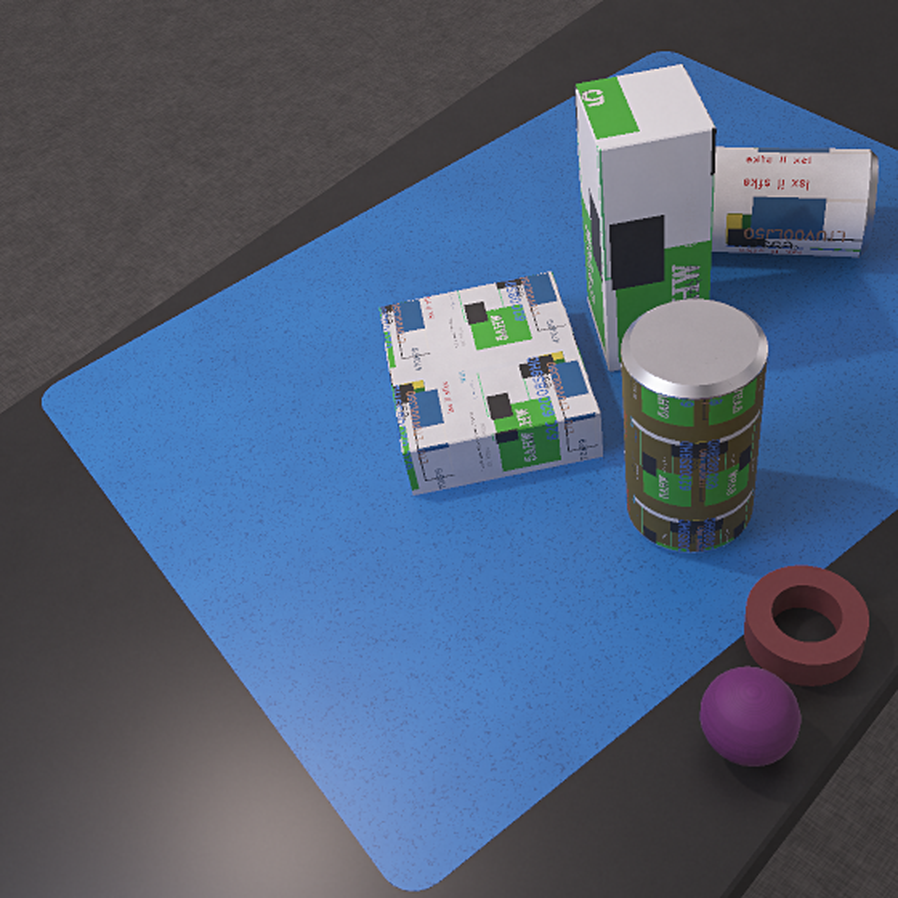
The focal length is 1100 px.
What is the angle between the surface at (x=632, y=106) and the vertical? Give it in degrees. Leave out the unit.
90
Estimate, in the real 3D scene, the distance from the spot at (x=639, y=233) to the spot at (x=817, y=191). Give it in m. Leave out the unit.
0.15
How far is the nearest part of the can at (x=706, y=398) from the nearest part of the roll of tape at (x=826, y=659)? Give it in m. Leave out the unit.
0.03
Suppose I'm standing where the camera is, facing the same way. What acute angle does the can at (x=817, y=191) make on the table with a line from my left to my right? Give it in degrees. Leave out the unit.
14
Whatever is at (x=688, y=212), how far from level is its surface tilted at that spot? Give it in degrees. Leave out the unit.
90
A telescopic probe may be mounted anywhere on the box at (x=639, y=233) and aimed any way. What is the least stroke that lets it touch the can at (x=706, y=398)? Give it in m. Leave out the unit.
0.08
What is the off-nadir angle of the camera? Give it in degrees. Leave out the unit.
43
